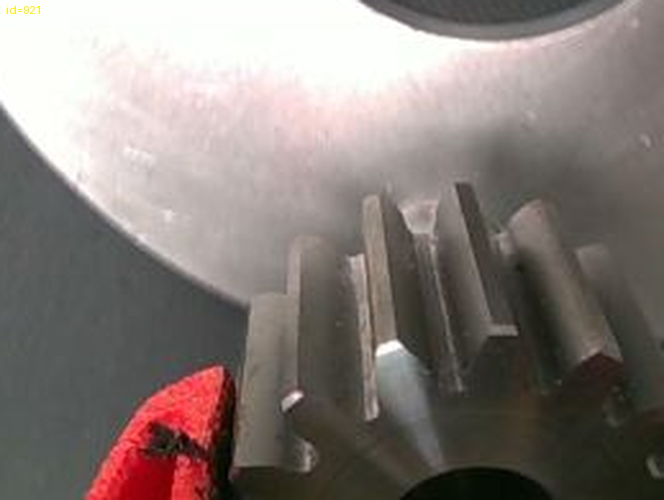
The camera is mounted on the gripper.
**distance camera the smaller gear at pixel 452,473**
Relative to the camera, the smaller gear at pixel 452,473 sits at a depth of 9.1 cm.

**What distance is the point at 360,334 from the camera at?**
The picture puts the point at 360,334 at a depth of 8.8 cm.

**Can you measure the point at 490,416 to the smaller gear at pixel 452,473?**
A straight line from the point at 490,416 to the smaller gear at pixel 452,473 would be 1.3 cm long.

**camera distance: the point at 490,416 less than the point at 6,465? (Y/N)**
Y

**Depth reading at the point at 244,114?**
The picture puts the point at 244,114 at a depth of 12.3 cm.

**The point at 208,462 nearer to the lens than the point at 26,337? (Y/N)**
Y

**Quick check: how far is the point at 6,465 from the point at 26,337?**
Taking depth into account, the point at 6,465 and the point at 26,337 are 2.6 cm apart.

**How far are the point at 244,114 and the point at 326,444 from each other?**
As the crow flies, the point at 244,114 to the point at 326,444 is 5.4 cm.

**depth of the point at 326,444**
The point at 326,444 sits 8.1 cm from the camera.

